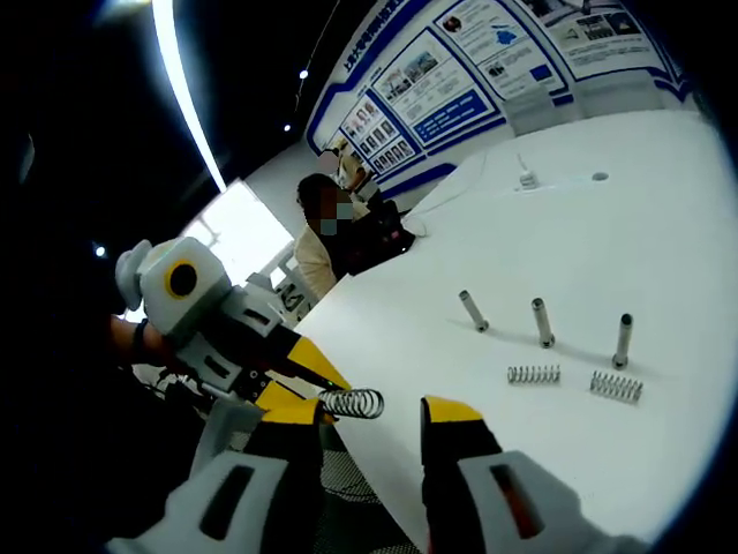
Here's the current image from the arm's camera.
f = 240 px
### depth from camera for the spot at (518, 402)
[inches]
6.6 inches

### Depth to the spot at (555, 227), please. [inches]
11.3 inches

### Measure how much further back the spot at (328, 308) is relative to the spot at (543, 241). [inches]
15.1 inches

### Compute the depth of the spot at (462, 399) in camera coordinates. [inches]
8.4 inches

### From where this photo was taken, how far away is the spot at (210, 291) (inches)?
6.0 inches

